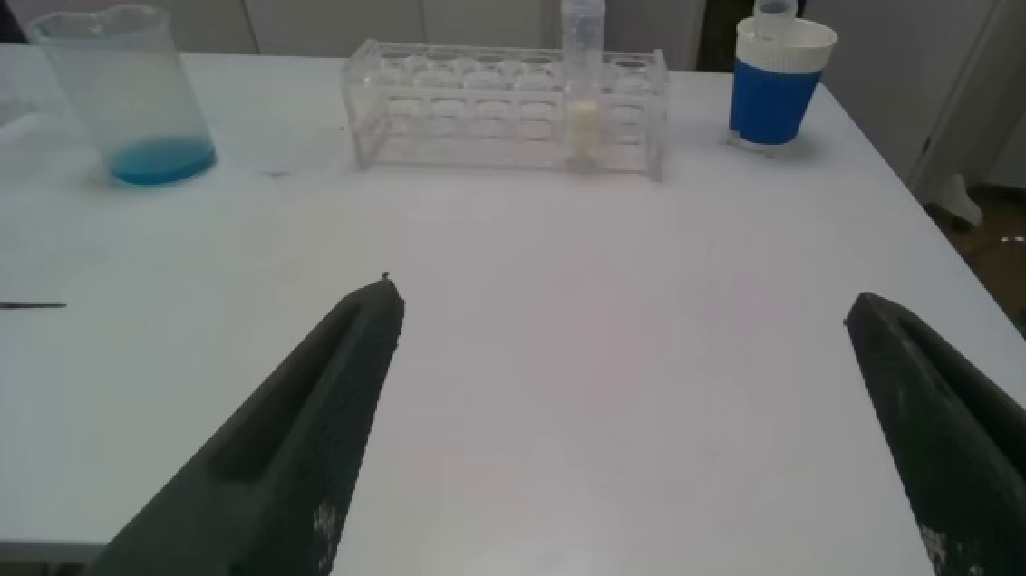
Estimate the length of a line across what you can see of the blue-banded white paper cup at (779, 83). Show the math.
Real size ≈ 6.2 cm
Opposite edges: (735, 80), (815, 86)
Size in the image = √((815 − 735)² + (86 − 80)²) = 80 px
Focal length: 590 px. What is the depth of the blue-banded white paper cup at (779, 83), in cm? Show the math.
Distance from the camera = focal length × real size ÷ size in the image = 590 × 6.2 ÷ 80 = 45.7 cm
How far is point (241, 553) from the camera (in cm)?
6.5
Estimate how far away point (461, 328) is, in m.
0.329
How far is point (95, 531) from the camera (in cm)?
23.5
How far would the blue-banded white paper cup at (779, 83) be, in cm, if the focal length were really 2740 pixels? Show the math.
Distance from the camera = focal length × real size ÷ size in the image = 2740 × 6.2 ÷ 80 = 212.3 cm
